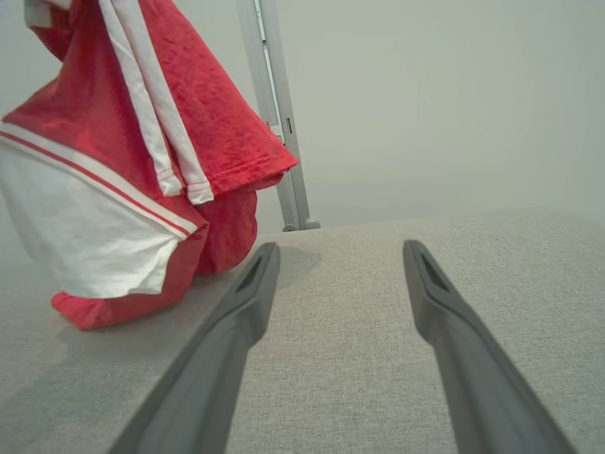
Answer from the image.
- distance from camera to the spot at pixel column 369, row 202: 808 mm
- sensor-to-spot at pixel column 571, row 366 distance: 213 mm
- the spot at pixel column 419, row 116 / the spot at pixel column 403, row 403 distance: 650 mm
